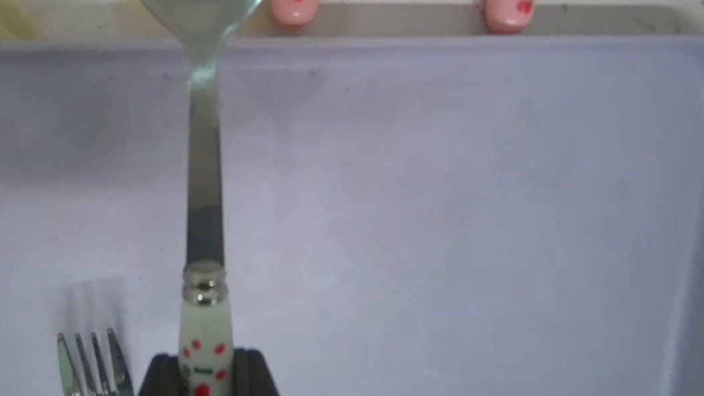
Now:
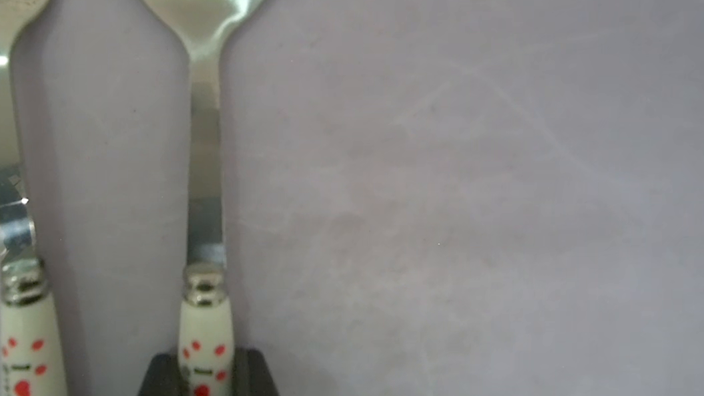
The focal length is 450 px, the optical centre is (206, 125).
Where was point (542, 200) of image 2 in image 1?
out of view
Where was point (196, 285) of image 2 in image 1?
moved
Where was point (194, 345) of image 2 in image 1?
moved
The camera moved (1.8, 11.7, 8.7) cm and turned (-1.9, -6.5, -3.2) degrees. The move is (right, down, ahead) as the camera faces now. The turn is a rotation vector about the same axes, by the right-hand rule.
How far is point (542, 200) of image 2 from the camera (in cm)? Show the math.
Same point in image 1: out of view, so can't triangulate
Estimated depth: about 9.2 cm
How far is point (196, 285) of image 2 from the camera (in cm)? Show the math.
Same point in image 1: it moved, so can't triangulate
Estimated depth: about 8.8 cm
